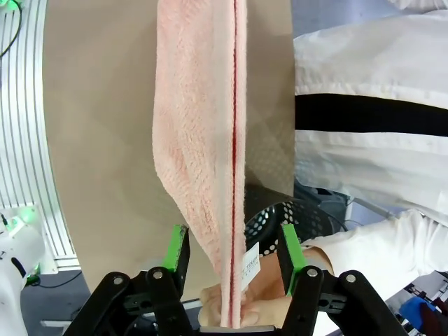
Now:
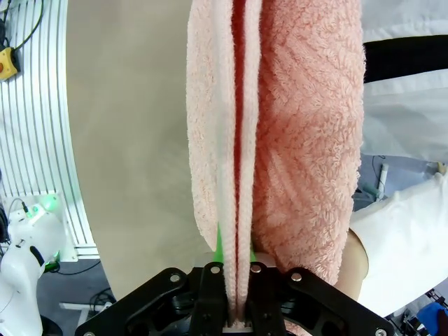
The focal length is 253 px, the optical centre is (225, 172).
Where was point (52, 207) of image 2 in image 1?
[31, 219]
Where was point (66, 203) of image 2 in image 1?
[45, 215]
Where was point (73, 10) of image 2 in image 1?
[51, 24]
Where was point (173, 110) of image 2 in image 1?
[146, 120]
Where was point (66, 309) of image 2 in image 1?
[47, 327]
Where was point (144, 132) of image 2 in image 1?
[119, 142]
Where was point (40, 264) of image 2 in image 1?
[22, 276]
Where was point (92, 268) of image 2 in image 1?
[73, 280]
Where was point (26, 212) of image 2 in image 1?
[6, 225]
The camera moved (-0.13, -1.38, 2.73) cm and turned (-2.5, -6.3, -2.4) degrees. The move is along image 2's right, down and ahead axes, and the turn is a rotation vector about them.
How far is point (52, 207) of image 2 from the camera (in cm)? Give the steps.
In image 1: (31, 219)
Lens distortion: too large to triangulate
Depth ≈ 62.7 cm
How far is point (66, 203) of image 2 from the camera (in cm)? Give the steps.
In image 1: (45, 215)
Lens distortion: too large to triangulate
Depth ≈ 64.1 cm
